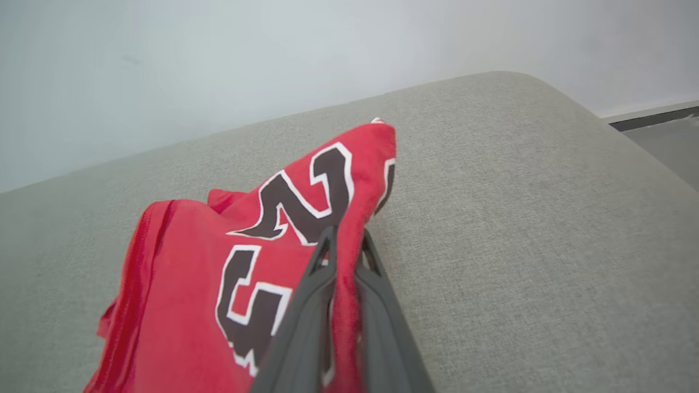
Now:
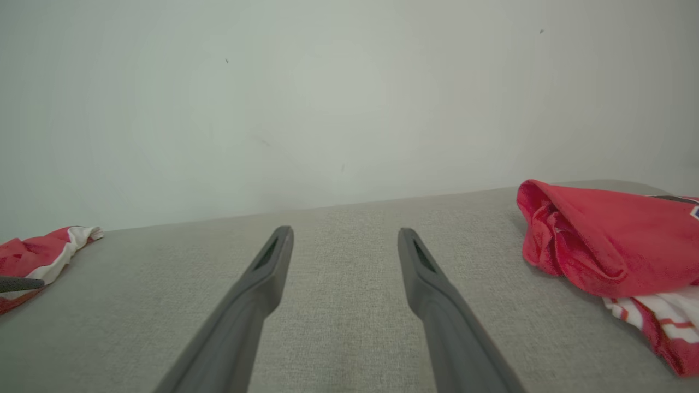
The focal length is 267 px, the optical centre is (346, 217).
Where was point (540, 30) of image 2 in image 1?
out of view
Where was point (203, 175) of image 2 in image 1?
[103, 117]
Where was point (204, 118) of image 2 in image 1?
[76, 48]
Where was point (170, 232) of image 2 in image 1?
[75, 191]
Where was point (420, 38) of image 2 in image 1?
out of view
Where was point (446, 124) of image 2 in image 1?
[359, 18]
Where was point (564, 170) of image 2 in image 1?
[487, 60]
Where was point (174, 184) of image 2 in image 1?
[75, 132]
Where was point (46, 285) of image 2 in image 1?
out of view
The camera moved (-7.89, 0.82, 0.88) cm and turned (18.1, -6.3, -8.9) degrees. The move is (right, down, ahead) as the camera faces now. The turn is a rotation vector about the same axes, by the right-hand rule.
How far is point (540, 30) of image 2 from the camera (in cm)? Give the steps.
Match in image 1: out of view, so can't triangulate
Depth: about 43.3 cm
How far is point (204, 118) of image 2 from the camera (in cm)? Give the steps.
Match in image 1: (76, 48)
Lens distortion: too large to triangulate
Depth: about 57.2 cm
